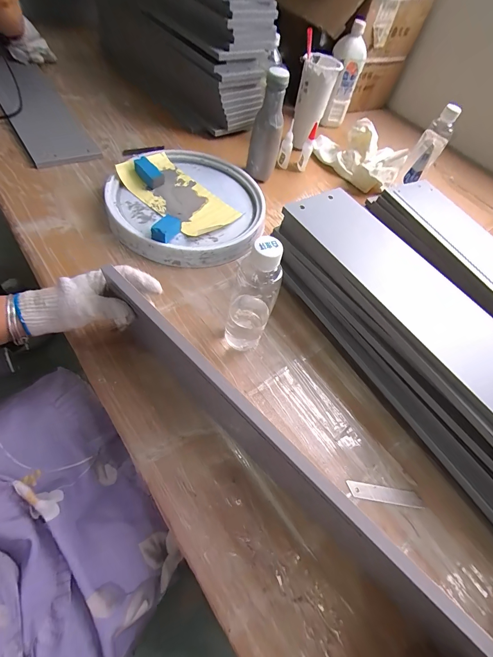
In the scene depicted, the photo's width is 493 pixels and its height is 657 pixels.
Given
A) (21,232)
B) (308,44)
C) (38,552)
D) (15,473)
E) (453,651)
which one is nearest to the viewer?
(453,651)

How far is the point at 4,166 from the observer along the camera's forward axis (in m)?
0.587

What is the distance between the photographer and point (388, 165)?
71.8cm

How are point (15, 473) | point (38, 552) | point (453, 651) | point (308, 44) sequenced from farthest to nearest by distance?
point (308, 44) → point (15, 473) → point (38, 552) → point (453, 651)

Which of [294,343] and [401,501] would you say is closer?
[401,501]

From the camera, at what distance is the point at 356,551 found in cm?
33.8

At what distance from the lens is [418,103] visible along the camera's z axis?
3.555 feet

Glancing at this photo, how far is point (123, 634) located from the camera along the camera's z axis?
344mm

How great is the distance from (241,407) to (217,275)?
0.979ft

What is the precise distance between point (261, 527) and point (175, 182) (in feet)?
1.957

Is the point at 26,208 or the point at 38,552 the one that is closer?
the point at 38,552

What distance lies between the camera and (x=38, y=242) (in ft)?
1.664

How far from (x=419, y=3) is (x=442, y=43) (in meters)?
0.199

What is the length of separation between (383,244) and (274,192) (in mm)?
308

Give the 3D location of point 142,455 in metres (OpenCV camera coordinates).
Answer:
(-0.126, 0.154, 0.367)

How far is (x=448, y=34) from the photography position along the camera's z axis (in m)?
0.941

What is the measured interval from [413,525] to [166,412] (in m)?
0.342

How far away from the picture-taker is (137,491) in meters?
0.422

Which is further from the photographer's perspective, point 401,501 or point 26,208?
point 26,208

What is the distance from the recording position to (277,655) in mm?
293

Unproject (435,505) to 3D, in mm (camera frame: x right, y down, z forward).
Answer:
(246, 232, 395)

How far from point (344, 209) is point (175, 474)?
480mm

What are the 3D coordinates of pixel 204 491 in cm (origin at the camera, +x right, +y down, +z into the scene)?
(-4.9, 19.1, 35.4)
